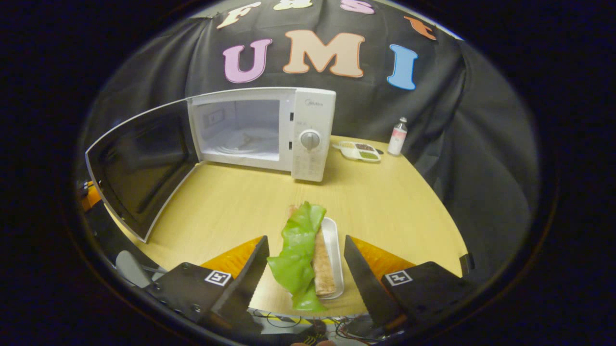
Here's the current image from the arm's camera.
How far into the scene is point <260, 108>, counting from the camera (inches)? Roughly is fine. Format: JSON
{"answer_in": 14}
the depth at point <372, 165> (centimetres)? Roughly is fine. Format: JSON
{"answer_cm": 54}
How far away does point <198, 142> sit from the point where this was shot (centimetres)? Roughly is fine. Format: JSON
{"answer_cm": 39}
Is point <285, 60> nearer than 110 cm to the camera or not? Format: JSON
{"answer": true}
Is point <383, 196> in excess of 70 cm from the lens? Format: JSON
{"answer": false}
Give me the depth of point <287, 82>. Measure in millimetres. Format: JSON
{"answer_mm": 600}
